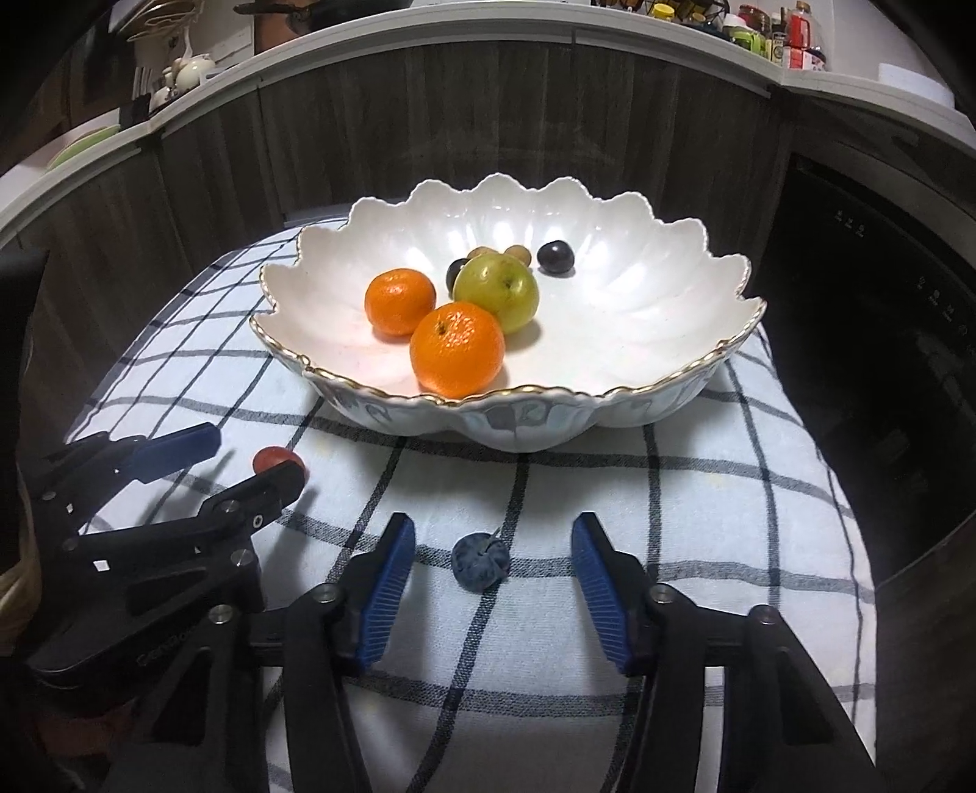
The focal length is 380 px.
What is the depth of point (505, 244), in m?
0.293
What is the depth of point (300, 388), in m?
0.204
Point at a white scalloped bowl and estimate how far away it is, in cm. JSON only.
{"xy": [625, 337], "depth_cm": 22.0}
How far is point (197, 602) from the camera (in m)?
0.062
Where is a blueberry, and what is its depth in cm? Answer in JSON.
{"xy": [479, 557], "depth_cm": 12.7}
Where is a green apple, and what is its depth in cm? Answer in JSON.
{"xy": [496, 282], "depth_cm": 18.7}
